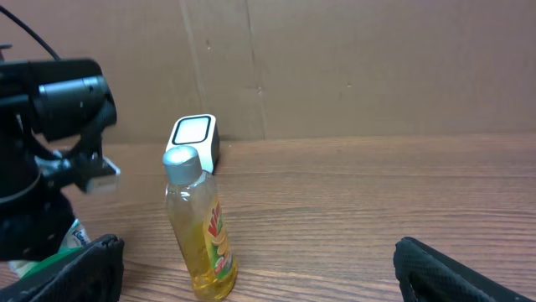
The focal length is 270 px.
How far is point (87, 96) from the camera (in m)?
0.25
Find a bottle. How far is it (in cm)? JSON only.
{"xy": [193, 200], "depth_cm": 24.1}
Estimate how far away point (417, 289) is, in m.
0.08
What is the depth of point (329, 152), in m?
0.55
